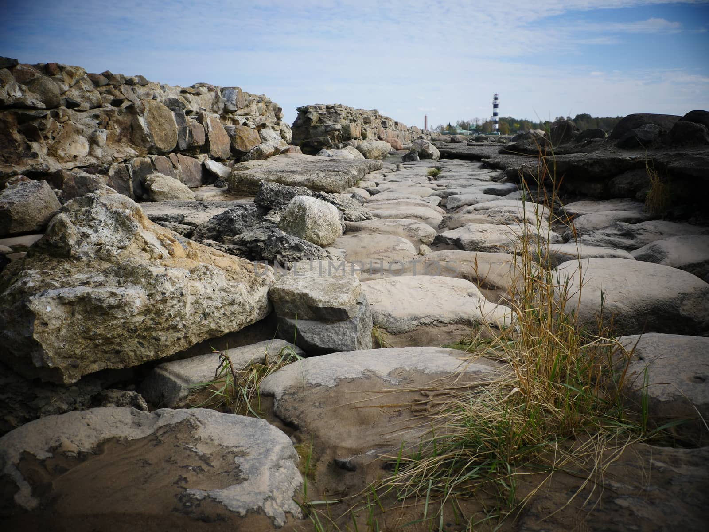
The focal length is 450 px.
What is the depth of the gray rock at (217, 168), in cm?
596.1
